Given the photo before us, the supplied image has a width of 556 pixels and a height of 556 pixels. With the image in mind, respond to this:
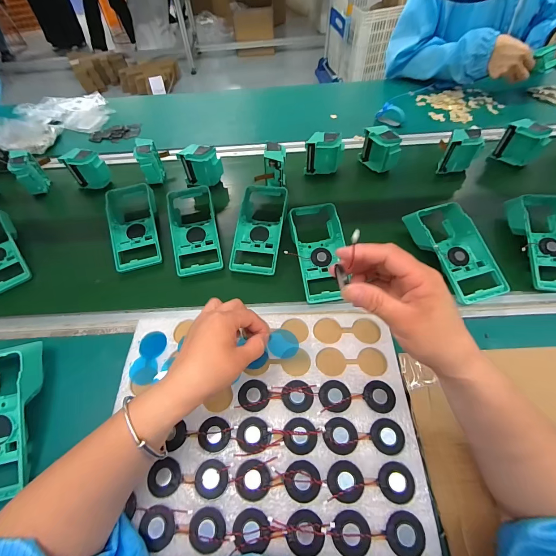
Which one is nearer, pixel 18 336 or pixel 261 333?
pixel 261 333

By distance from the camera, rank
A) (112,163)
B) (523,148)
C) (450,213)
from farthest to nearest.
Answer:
(112,163)
(523,148)
(450,213)

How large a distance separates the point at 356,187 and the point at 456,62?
467mm

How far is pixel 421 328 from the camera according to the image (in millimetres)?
233

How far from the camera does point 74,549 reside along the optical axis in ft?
0.721

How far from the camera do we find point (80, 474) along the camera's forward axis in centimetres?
24.1

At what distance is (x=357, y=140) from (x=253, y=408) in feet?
2.220

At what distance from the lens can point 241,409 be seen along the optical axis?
317mm

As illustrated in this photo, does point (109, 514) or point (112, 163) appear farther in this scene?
point (112, 163)

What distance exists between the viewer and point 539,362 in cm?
41.7

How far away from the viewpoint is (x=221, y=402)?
322mm

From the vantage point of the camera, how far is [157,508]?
0.273m

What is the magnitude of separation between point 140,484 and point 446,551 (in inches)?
12.65

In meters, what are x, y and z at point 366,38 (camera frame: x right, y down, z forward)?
(0.590, -1.600, 2.072)

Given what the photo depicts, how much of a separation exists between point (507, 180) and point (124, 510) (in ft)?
3.000

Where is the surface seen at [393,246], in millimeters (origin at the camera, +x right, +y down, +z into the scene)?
(95, -25, 248)

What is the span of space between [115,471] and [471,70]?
43.99 inches

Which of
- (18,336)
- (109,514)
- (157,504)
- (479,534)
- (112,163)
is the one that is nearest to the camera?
(109,514)

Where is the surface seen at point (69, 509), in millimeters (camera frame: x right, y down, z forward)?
(-168, 187, 225)

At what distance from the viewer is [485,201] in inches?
27.61

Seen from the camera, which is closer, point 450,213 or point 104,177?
point 450,213

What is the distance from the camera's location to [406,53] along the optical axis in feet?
2.863

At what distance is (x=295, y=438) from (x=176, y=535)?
0.138 metres
